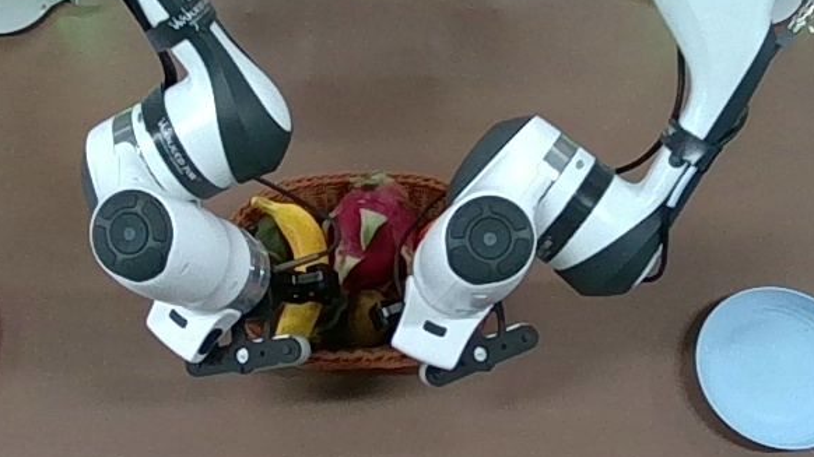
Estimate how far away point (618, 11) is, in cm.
129.7
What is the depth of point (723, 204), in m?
1.185
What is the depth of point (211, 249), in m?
0.736
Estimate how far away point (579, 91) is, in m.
1.253
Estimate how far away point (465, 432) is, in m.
1.082
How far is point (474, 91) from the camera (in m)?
1.251
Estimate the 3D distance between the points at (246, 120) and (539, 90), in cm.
63.8
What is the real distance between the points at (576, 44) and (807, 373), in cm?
54.1
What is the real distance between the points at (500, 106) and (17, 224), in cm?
66.2
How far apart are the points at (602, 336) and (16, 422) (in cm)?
72.1
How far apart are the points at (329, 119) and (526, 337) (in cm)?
49.0
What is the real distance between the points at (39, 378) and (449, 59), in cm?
69.0
